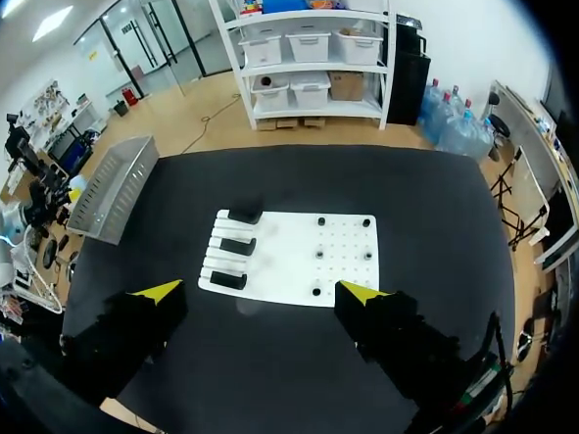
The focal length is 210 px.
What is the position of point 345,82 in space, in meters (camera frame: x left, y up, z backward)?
(-0.478, 1.069, -1.374)

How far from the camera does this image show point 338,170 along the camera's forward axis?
1.373ft

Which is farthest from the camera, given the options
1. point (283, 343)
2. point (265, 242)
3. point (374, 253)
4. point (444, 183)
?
point (444, 183)

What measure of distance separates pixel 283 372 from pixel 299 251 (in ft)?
0.656

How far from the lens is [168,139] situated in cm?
187.1

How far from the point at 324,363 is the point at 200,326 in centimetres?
20.9

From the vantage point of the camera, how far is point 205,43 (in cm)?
223.0

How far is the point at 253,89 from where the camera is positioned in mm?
1351

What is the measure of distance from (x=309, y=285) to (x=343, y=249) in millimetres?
81

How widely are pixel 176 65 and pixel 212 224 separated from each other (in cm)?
369.3

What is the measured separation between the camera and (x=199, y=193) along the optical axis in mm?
429

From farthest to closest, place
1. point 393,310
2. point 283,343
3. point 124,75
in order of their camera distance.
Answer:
point 124,75 > point 283,343 > point 393,310

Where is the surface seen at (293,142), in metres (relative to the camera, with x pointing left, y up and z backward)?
(-0.038, 0.590, -1.577)

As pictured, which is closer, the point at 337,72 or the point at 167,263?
the point at 167,263

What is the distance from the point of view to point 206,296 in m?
0.315

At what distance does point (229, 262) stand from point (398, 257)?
11.38 inches

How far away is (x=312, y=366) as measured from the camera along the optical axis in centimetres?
24.8

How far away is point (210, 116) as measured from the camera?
1.965m

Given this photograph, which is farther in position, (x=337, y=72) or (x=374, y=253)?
(x=337, y=72)

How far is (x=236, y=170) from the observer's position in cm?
45.0

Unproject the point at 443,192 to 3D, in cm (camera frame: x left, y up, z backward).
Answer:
(-34.4, 5.1, -36.5)

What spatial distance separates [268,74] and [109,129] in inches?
135.15
